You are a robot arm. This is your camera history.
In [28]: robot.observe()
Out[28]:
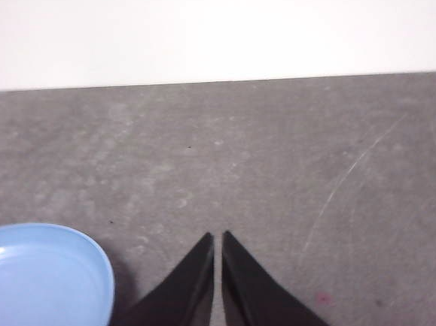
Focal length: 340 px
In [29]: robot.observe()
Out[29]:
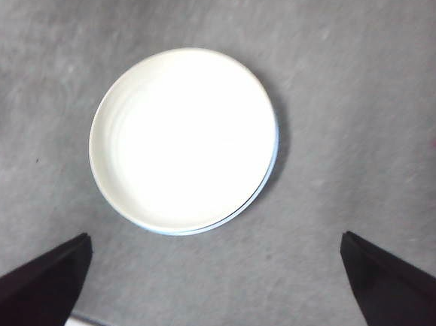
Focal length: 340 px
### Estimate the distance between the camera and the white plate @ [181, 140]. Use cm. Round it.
39 cm.

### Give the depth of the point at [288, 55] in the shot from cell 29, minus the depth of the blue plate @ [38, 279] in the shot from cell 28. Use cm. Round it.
11 cm.

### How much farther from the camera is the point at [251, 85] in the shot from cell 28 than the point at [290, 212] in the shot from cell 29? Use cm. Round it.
33 cm.

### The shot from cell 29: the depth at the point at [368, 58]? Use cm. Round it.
37 cm.

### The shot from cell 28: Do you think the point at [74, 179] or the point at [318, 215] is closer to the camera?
The point at [318, 215].

